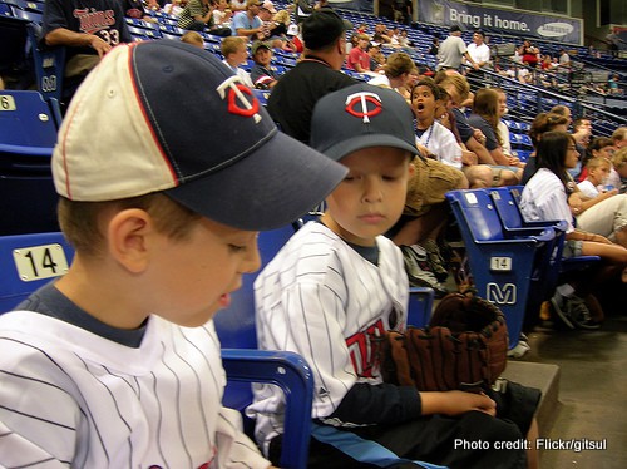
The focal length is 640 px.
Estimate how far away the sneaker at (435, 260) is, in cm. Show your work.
Edge pixels: (428, 239), (444, 282)
Actual size across the line of sight: about 26.2 cm
Apparent size = sqrt((444 - 428)^2 + (282 - 239)^2) = 46 px
Depth = focal length * actual size / apparent size = 640 * 26.2 / 46 = 364.5 cm
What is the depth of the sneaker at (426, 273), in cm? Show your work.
Edge pixels: (405, 245), (437, 296)
Actual size across the line of sight: about 31.8 cm
Apparent size = sqrt((437 - 405)^2 + (296 - 245)^2) = 60 px
Depth = focal length * actual size / apparent size = 640 * 31.8 / 60 = 339.2 cm
